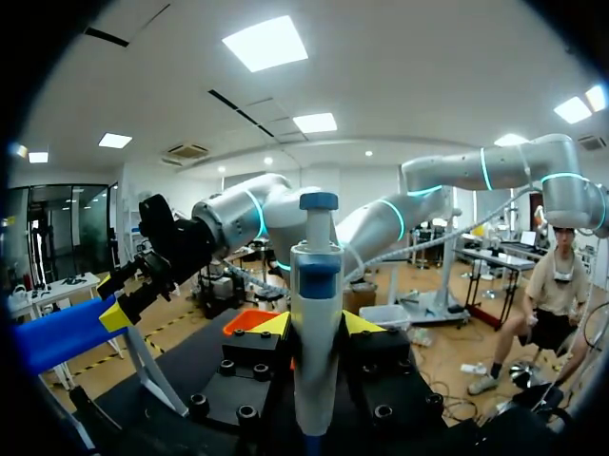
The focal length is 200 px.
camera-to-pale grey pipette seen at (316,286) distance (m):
0.1
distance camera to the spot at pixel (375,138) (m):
3.3
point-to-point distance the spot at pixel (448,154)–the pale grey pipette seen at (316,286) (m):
4.8
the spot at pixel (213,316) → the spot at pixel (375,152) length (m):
4.2
